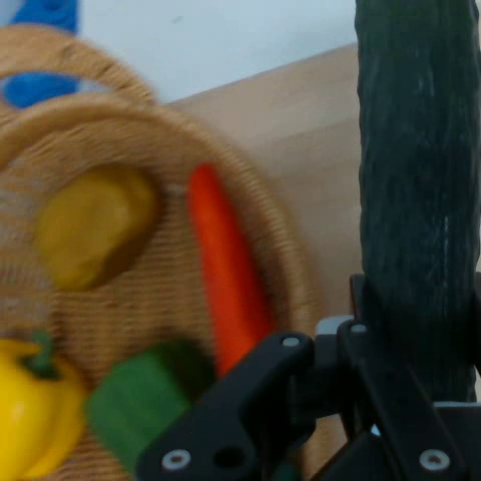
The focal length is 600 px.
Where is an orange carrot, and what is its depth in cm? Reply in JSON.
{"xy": [225, 267], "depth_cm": 34.2}
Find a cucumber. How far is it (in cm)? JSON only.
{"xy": [421, 181], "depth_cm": 16.0}
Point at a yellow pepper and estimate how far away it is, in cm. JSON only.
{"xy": [31, 411], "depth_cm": 35.3}
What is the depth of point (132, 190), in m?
0.370
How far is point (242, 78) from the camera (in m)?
0.402
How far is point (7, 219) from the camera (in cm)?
39.4
